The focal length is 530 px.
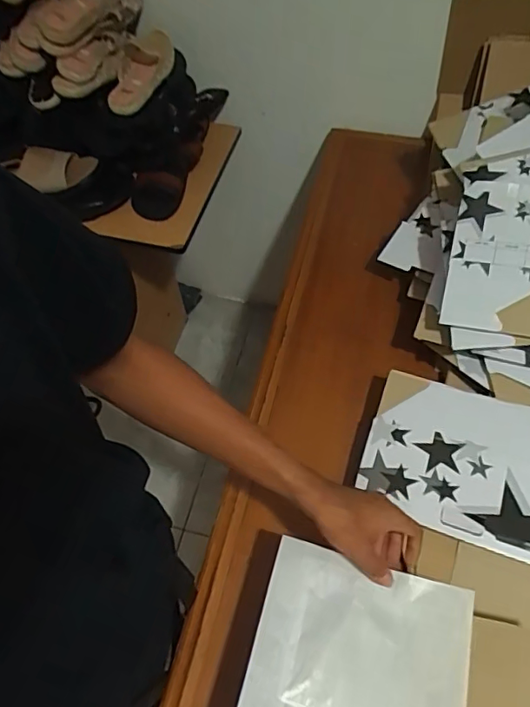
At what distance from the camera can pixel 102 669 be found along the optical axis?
1.231ft

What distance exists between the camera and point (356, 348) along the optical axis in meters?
0.87

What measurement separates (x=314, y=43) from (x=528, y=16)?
0.38 metres

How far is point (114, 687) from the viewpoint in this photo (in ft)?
1.27

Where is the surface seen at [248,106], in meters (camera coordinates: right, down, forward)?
(-0.040, -0.576, 1.234)

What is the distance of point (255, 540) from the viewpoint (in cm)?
71.0

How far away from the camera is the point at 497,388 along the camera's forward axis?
738 mm

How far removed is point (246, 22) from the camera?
1077mm

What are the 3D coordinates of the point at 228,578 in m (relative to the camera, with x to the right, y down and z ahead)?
(-0.048, 0.291, 0.685)

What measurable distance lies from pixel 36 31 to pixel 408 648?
3.405ft

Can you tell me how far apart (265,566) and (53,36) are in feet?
2.92

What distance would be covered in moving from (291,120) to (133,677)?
3.795 feet

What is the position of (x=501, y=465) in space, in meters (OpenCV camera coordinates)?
(0.301, 0.143, 0.673)

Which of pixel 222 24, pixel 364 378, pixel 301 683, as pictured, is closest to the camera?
pixel 301 683

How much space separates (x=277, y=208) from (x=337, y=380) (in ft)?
2.46

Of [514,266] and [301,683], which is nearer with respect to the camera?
[301,683]

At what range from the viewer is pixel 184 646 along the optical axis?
0.65 meters

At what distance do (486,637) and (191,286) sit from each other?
56.74 inches

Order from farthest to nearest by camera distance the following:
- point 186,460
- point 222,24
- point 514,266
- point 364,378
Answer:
point 186,460, point 222,24, point 364,378, point 514,266

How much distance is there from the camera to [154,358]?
480 mm

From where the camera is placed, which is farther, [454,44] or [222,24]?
[222,24]

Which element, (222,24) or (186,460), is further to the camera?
(186,460)

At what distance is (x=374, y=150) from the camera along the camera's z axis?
113.5 centimetres
